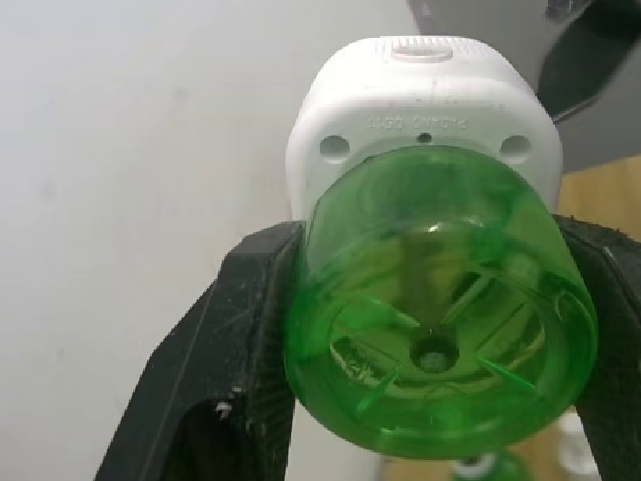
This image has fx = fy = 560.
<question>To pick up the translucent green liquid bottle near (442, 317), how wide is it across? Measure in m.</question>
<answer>From the image, the width of the translucent green liquid bottle near (442, 317) is estimated at 0.038 meters.</answer>
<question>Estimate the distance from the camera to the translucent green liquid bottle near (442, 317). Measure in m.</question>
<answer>Measured from the camera, the translucent green liquid bottle near (442, 317) is 0.072 meters away.</answer>
